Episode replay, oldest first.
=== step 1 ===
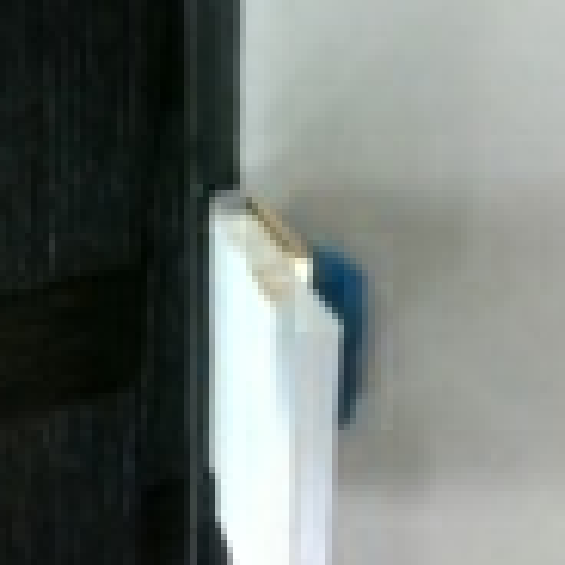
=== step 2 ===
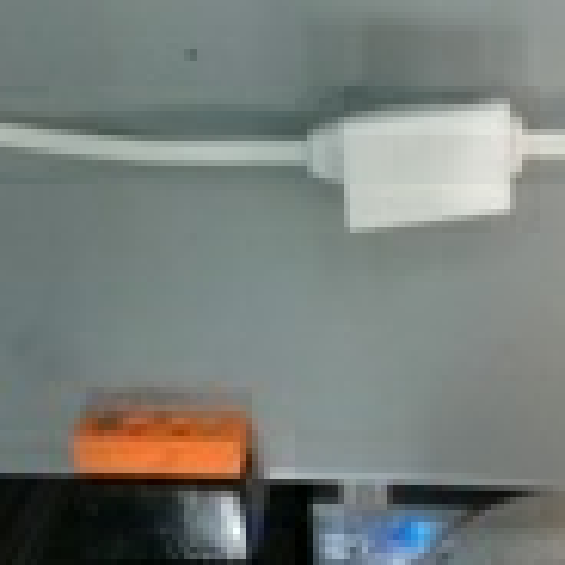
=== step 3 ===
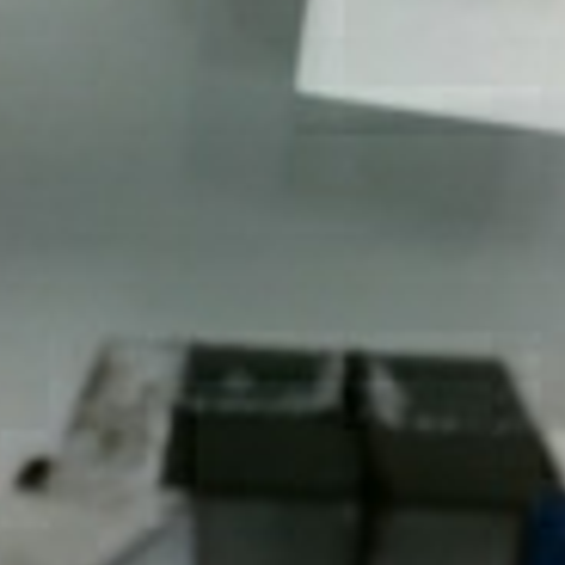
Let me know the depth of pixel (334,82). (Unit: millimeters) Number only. 87
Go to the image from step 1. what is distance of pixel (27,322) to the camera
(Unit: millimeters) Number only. 172
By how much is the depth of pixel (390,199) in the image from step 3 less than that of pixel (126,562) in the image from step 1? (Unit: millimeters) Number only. 97
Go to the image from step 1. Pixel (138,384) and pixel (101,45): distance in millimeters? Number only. 71
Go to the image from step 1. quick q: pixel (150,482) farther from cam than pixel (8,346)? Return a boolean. True
